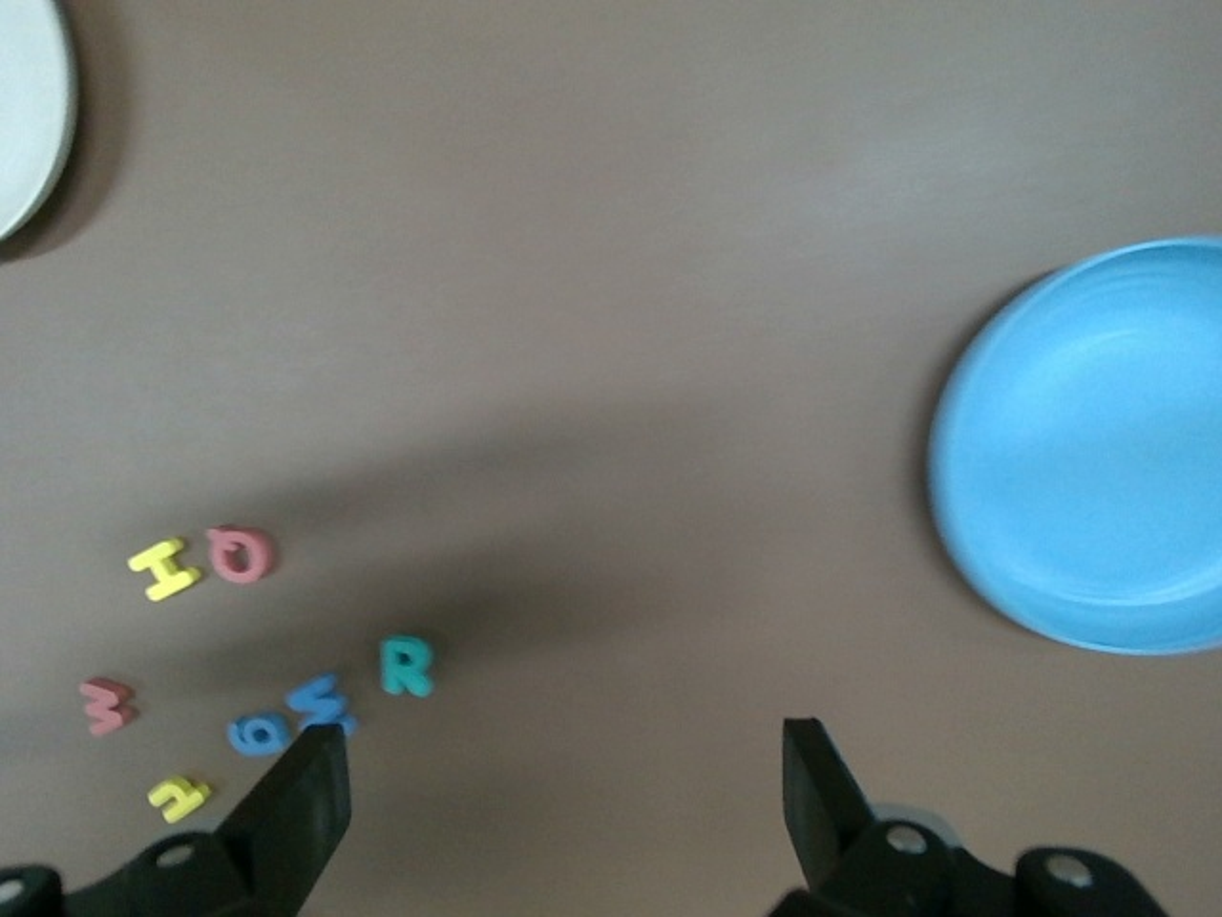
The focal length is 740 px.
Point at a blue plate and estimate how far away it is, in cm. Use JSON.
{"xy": [1075, 444], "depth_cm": 35.8}
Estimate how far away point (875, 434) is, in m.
0.373
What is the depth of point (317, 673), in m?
0.438
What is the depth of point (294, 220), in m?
0.384
